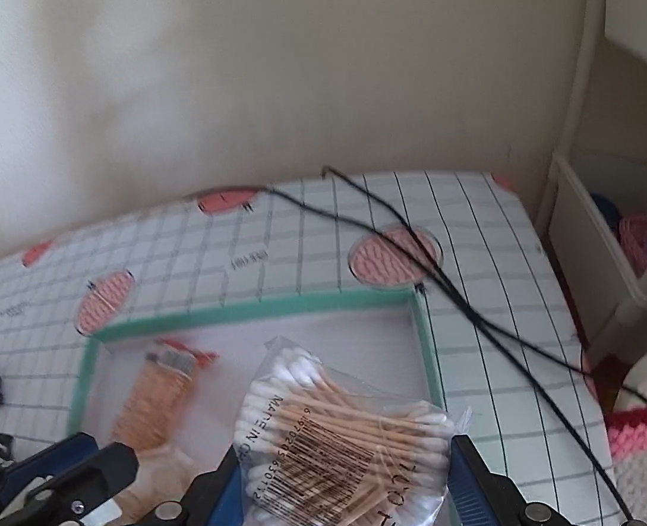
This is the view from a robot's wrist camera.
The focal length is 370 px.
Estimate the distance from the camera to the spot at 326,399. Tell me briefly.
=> It's roughly 0.111 metres from the lens.
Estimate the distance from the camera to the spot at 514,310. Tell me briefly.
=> It's roughly 0.222 metres from the lens.
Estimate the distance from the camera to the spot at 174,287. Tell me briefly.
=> It's roughly 0.281 metres from the lens.
